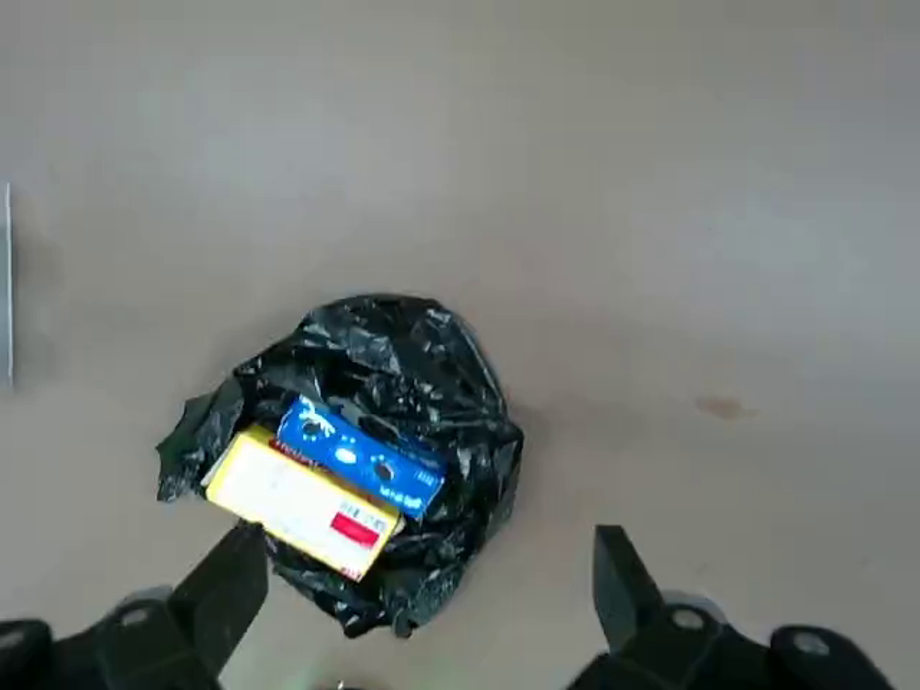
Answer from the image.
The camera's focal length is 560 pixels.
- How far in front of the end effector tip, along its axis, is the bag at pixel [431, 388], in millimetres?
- approximately 369 millimetres
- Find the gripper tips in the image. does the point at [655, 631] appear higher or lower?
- lower
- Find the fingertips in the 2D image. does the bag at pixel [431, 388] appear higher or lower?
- higher
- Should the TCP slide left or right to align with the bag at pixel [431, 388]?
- left
